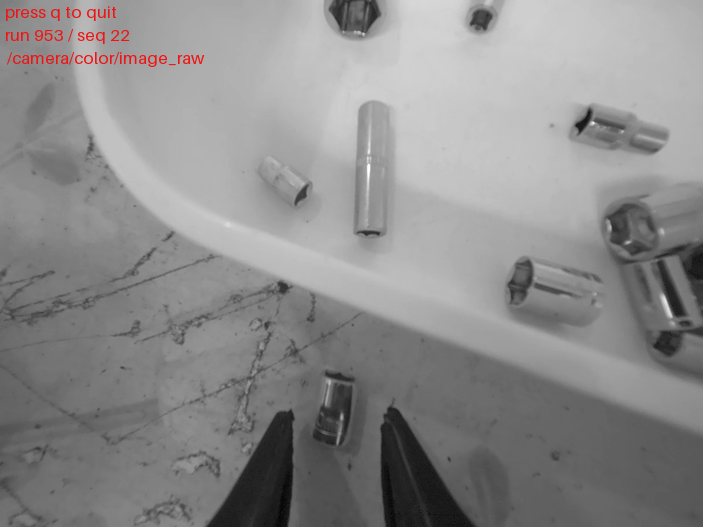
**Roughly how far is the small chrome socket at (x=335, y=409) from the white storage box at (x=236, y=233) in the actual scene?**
Roughly 3 in in a straight line.

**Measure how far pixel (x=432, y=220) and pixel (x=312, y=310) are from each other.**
That's roughly 2 in.

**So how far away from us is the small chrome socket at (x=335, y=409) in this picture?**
4 in.

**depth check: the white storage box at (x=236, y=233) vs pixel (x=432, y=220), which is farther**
Pixel (x=432, y=220) sits farther back.

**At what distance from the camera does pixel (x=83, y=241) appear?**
Approximately 5 in.

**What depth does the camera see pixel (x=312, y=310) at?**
About 4 in.

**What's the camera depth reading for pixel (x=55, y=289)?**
The camera is 5 in from pixel (x=55, y=289).

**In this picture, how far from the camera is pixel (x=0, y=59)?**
That's 5 in.

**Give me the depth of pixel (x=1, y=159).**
Maybe 5 in.

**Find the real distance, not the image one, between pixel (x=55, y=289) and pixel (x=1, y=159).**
About 3 in apart.

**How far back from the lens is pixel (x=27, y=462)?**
I'd estimate 4 in.

